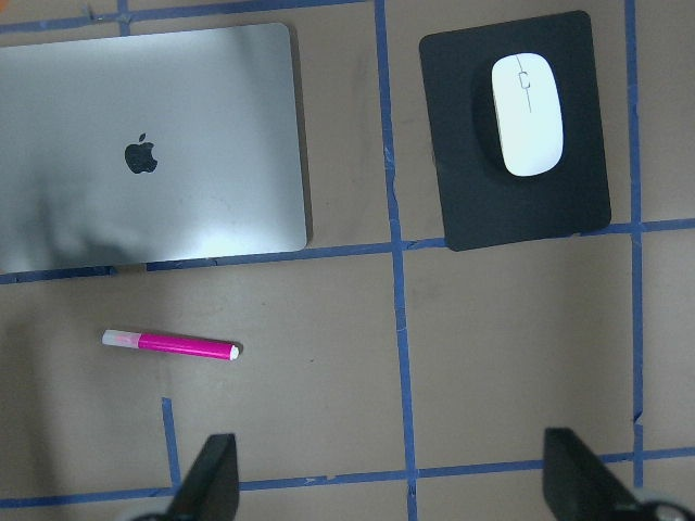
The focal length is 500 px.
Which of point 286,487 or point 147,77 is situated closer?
point 147,77

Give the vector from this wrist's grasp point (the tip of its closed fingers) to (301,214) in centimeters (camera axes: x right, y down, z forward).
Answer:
(-6.2, -10.2, 33.1)

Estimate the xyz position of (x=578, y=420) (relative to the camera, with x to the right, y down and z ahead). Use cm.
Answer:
(23.4, 17.1, 52.2)

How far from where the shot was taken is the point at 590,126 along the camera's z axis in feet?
1.60

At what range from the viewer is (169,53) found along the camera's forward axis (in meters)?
0.48

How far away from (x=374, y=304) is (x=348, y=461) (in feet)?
0.56

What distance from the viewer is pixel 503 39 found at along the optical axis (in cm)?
48.0

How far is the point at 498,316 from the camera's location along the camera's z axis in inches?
20.05

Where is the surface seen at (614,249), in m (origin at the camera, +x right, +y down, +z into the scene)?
(0.261, -0.008, 0.503)

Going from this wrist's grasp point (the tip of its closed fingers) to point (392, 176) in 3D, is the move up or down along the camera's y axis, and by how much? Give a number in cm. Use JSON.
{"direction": "up", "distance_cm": 13.9}

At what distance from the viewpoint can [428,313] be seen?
1.668ft

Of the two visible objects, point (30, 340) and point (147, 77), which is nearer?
point (147, 77)

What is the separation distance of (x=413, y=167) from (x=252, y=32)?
199 mm

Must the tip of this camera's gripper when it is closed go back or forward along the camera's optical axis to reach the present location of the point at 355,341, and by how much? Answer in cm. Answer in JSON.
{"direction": "forward", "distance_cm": 35.1}

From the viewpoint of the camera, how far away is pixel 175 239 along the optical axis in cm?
49.4

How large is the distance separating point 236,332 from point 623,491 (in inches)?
17.19

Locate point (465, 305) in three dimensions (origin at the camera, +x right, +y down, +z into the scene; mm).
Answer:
(112, 49, 508)

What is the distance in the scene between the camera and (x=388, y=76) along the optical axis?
0.48 meters

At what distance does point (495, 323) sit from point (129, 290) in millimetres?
371

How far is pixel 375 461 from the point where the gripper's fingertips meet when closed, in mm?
397

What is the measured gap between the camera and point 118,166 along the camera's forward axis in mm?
486

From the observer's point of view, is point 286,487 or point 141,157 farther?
point 286,487

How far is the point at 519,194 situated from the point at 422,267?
0.12 meters

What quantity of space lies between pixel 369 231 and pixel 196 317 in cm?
19.6

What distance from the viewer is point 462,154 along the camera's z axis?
0.49 metres
